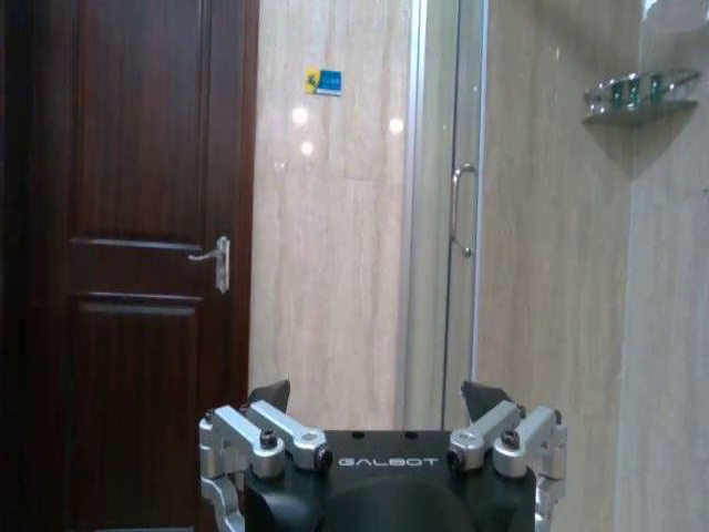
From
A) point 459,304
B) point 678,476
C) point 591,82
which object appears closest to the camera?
point 459,304

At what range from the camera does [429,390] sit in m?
1.266

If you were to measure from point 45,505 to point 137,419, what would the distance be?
1.221 ft

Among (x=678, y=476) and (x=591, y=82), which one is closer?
(x=678, y=476)

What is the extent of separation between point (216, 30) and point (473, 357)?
3.897 ft

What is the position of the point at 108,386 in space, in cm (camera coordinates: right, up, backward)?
(-88.3, -30.7, -126.4)

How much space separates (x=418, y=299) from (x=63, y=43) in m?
1.379

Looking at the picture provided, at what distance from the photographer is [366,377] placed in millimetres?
1262

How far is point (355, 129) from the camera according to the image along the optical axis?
1245 mm

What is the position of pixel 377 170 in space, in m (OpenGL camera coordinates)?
(0.071, 0.265, -1.255)

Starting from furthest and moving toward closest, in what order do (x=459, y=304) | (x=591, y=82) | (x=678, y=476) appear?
(x=591, y=82) > (x=678, y=476) > (x=459, y=304)

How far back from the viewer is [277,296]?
1224mm

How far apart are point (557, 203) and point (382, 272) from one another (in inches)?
27.00

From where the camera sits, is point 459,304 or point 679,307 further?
point 679,307

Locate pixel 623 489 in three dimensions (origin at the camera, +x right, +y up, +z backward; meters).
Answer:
(1.017, -0.626, -1.356)

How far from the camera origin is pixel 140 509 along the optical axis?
129.2 centimetres

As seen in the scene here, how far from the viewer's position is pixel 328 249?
1.241 metres

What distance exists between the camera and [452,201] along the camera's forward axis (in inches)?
33.47

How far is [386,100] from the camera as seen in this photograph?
49.37 inches

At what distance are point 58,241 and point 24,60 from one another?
17.58 inches

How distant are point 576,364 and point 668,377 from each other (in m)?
0.265

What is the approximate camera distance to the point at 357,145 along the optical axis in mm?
1247

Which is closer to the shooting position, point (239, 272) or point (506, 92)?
point (239, 272)
